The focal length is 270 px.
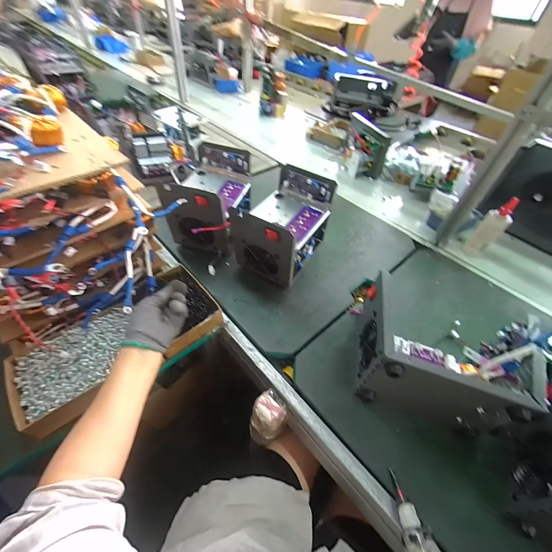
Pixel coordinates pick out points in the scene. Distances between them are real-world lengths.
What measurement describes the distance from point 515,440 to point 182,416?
0.989 m

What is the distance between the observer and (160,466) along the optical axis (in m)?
0.944

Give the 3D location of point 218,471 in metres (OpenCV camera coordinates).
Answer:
(-0.217, 0.737, 1.002)

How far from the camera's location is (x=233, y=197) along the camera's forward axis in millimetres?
666

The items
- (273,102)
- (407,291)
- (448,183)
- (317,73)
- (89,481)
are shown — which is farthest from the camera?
(317,73)

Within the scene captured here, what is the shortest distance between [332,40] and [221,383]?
2.379m

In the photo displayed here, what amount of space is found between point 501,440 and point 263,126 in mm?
1676

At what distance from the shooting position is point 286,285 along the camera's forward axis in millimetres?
609

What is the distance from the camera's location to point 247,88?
162.6cm

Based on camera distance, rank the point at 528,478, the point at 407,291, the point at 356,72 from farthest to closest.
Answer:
the point at 356,72
the point at 407,291
the point at 528,478

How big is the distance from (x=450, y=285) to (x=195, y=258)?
2.154ft

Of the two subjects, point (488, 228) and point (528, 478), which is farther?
point (488, 228)

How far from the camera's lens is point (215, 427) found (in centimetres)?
104.1

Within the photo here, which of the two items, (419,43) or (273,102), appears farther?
(419,43)

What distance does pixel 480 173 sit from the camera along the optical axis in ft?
2.043

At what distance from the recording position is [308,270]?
68.4 centimetres

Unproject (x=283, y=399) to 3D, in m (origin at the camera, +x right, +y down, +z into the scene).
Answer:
(0.013, 0.226, 0.489)

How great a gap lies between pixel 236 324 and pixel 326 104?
58.36 inches

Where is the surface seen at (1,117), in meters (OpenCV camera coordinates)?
(-0.445, -0.257, 0.431)

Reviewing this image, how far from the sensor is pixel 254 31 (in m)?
1.417

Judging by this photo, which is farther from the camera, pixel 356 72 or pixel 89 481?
pixel 356 72

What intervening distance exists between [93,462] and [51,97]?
640 millimetres

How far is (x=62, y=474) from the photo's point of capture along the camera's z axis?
31.0cm
